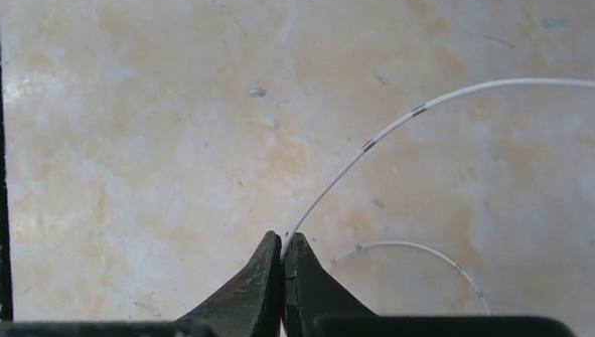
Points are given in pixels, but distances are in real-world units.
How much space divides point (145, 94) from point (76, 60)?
5.3 centimetres

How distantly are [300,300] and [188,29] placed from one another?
200 millimetres

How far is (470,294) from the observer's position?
199 mm

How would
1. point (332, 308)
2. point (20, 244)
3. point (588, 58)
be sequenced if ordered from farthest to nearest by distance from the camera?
point (20, 244) → point (588, 58) → point (332, 308)

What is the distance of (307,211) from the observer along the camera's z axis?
219 millimetres

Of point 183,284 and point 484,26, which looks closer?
point 484,26

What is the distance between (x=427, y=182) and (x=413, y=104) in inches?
1.53

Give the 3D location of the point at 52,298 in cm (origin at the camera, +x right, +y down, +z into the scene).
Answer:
(-14.2, 7.5, 24.9)

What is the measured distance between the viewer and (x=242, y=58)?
236 millimetres

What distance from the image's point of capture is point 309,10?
230mm

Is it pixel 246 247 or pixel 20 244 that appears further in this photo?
pixel 20 244

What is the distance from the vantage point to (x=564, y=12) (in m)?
0.202

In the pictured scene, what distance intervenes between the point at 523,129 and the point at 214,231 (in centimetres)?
16.0

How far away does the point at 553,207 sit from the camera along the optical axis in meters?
0.195

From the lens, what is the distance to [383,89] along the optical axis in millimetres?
218

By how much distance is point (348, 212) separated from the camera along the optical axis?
0.707ft

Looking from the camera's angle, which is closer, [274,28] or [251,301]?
[251,301]

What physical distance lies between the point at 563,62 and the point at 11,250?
1.036 feet

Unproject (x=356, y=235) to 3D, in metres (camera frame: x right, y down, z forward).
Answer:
(0.029, 0.033, 0.214)

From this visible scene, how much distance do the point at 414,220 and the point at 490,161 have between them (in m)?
0.045

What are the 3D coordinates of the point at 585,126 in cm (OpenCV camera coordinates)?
(13.0, -1.9, 19.5)

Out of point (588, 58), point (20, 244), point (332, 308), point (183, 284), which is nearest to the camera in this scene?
point (332, 308)

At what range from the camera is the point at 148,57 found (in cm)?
25.0
